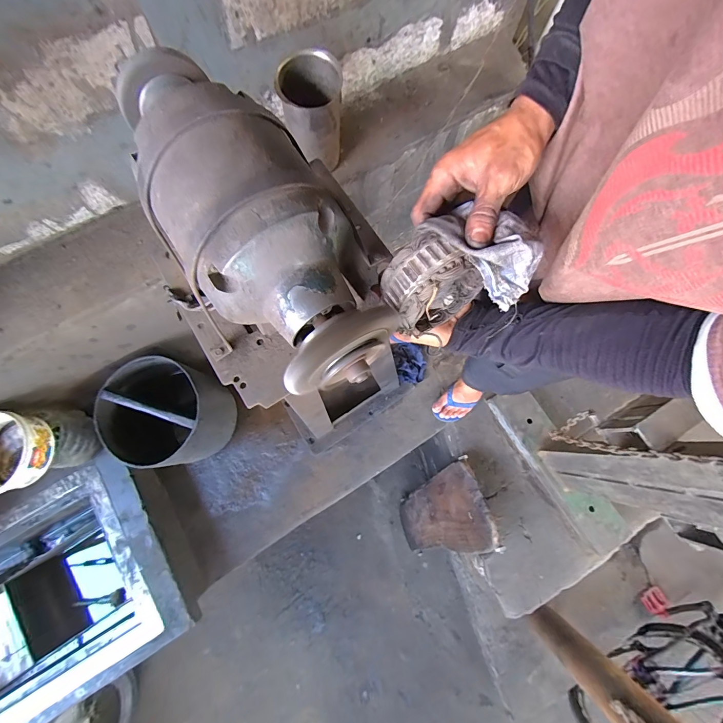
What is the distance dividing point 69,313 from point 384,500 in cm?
169.7

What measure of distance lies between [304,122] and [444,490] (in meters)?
1.24

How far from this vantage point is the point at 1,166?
2.080 ft

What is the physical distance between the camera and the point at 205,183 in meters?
0.29

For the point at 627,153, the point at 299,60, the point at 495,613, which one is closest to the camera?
the point at 627,153

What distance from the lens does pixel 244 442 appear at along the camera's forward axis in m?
1.25

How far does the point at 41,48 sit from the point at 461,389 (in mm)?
1208

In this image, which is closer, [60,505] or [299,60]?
[299,60]

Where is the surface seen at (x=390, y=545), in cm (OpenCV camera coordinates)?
(16.4, 102.7, 191.9)

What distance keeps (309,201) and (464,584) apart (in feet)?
6.81

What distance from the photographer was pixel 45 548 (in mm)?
1247

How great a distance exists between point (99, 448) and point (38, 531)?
41.7 centimetres

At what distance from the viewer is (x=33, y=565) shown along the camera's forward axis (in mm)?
1146

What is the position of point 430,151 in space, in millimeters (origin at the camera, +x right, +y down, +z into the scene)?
(184, -557, 913)

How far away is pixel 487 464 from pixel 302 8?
1304 mm

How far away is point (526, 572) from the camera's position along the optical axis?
3.740ft

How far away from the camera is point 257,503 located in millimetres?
1195

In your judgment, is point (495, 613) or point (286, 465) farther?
point (495, 613)

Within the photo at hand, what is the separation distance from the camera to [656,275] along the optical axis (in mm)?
234

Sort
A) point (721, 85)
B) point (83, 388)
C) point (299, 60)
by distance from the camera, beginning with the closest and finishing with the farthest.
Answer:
point (721, 85), point (299, 60), point (83, 388)

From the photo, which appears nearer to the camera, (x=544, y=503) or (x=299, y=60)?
(x=299, y=60)

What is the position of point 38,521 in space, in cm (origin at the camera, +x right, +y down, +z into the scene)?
(-105.1, 52.0, 112.1)

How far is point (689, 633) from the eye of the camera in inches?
63.90
